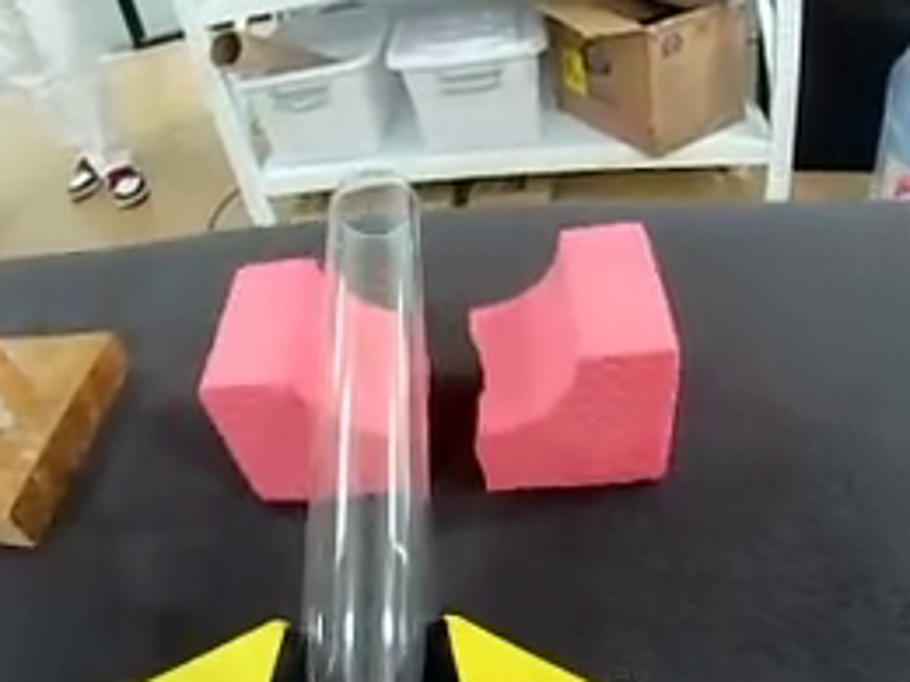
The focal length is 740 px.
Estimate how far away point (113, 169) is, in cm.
206.2
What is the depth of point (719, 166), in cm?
148.7
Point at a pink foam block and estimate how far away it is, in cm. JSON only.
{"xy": [582, 351], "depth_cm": 12.9}
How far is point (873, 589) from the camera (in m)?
0.119
